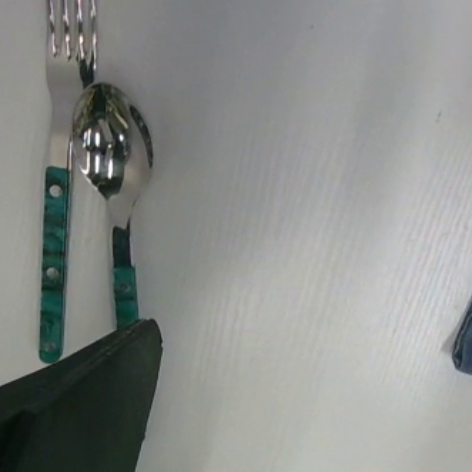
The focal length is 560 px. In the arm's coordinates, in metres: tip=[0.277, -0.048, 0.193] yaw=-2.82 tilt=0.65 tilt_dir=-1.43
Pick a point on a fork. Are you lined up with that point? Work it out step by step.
Fork: at (70, 43)
Spot straight below the gripper: (278, 225)
Gap right in the image ~ -0.104 m
Gap up in the image ~ 0.098 m
Image right, in the arm's axes = (cos(yaw), sin(yaw)) = (cos(-2.82), sin(-2.82)) = (-0.949, -0.316)
Image up, in the arm's axes = (-sin(yaw), cos(yaw)) = (0.316, -0.949)
Move = gap right * image right + gap up * image up = -0.104 * (-0.949, -0.316) + 0.098 * (0.316, -0.949) = (0.130, -0.060) m
New position = tip + move = (0.277, -0.048) + (0.130, -0.060) = (0.407, -0.108) m
Distance to move = sqrt(0.130**2 + (-0.060)**2) = 0.143 m
Lined up (within 0.02 m)? 0.143 >= 0.02, so no
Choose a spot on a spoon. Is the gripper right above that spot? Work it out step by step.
Spoon: at (109, 126)
Spot straight below the gripper: (278, 225)
Gap right in the image ~ -0.083 m
Gap up in the image ~ 0.056 m
Image right, in the arm's axes = (cos(yaw), sin(yaw)) = (cos(-2.82), sin(-2.82)) = (-0.949, -0.316)
Image up, in the arm's axes = (-sin(yaw), cos(yaw)) = (0.316, -0.949)
Move = gap right * image right + gap up * image up = -0.083 * (-0.949, -0.316) + 0.056 * (0.316, -0.949) = (0.096, -0.027) m
New position = tip + move = (0.277, -0.048) + (0.096, -0.027) = (0.373, -0.075) m
Distance to move = sqrt(0.096**2 + (-0.027)**2) = 0.100 m
Lined up (within 0.02 m)? 0.100 >= 0.02, so no
